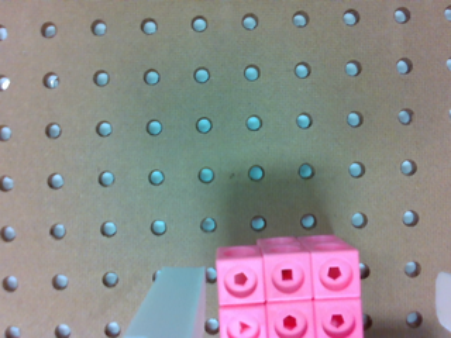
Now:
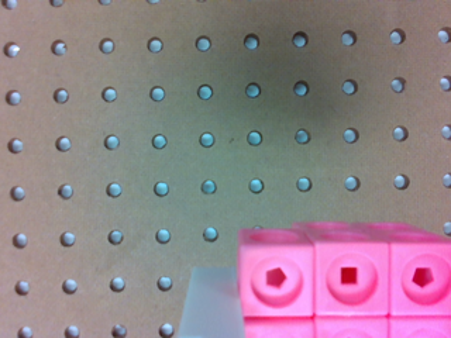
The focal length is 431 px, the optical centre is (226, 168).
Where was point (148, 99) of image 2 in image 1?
[145, 133]
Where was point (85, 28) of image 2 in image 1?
[78, 61]
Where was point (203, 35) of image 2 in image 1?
[202, 67]
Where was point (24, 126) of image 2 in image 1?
[15, 162]
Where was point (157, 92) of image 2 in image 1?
[153, 126]
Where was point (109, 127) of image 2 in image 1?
[103, 163]
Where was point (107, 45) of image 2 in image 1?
[102, 77]
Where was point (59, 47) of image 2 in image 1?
[52, 79]
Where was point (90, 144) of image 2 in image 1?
[84, 181]
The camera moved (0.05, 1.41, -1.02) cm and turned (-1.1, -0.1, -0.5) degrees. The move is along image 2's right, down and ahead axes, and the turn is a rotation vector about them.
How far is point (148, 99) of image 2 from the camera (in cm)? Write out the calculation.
Same point in image 1: (145, 133)
Lens distortion: small
With the camera's turn undone = (145, 133) rotated by (1.1, 0.1, 0.5) degrees = (146, 124)
Shift in y = 124 - 99 = 25 px
Pixels from centre = 124 - 168 = -44 px
Depth = (focal length * move down - pixels from centre * move ahead) / shift = (431 * 1.41 - (-44) * (-1.02)) / 25 = (607.71 - 44.88) / 25 = 562.83 / 25 = 22.5 cm
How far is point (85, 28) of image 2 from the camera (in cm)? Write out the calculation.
Same point in image 1: (78, 61)
Lens distortion: small
With the camera's turn undone = (78, 61) rotated by (1.1, 0.1, 0.5) degrees = (79, 51)
Shift in y = 51 - 28 = 23 px
Pixels from centre = 51 - 168 = -117 px
Depth = (focal length * move down - pixels from centre * move ahead) / shift = (431 * 1.41 - (-117) * (-1.02)) / 23 = (607.71 - 119.34) / 23 = 488.37 / 23 = 21.2 cm
